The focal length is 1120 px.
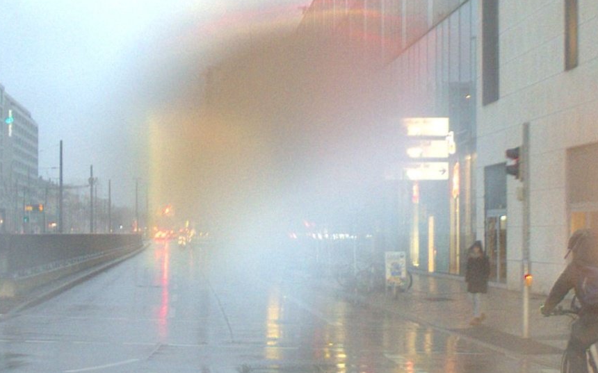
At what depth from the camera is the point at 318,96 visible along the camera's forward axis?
30.2 metres

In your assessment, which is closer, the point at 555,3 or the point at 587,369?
the point at 587,369

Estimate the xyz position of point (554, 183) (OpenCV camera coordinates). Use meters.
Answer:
(6.57, -0.06, 28.81)

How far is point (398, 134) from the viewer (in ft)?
98.9

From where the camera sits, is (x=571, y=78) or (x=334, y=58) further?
(x=334, y=58)

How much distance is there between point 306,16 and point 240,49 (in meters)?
1.94

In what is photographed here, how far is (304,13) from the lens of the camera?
29967 millimetres

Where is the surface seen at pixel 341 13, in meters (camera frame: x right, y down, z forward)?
(1.13, -4.38, 29.96)

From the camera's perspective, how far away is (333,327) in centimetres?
2998

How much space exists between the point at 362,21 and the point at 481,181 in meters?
8.00

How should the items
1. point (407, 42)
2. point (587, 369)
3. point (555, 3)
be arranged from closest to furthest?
1. point (587, 369)
2. point (555, 3)
3. point (407, 42)

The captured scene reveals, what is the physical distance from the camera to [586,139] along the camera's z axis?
86.6 feet

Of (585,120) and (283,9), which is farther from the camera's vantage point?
(283,9)

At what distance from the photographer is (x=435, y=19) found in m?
42.9

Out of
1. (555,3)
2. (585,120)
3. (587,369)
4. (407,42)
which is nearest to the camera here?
(587,369)

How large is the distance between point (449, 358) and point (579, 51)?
8498mm

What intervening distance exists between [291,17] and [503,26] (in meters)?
7.08

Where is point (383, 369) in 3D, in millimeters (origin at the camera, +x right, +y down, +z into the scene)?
(2256, 4647, 29795)

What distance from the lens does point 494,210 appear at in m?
29.9

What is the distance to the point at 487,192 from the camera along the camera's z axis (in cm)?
3510

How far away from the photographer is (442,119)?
30147 millimetres

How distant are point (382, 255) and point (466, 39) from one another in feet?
19.3

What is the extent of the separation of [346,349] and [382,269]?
5.39 metres
